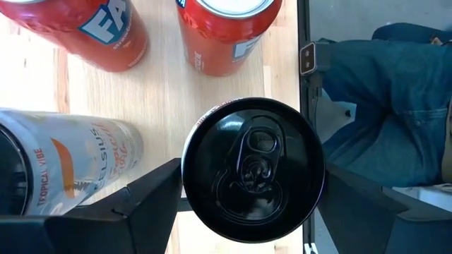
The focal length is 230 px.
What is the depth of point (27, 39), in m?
0.354
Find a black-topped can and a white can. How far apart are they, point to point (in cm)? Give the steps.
Black-topped can: at (253, 162), depth: about 9.4 cm
White can: at (79, 150), depth: about 11.0 cm
Difference in the image plane: about 8.3 cm
Depth difference = 11.0 - 9.4 = 1.6 cm
Total distance = sqrt(difference in the image plane^2 + depth difference^2) = sqrt(8.3^2 + 1.6^2) = 8.5 cm
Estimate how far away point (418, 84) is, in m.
0.612
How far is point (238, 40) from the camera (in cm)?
13.7
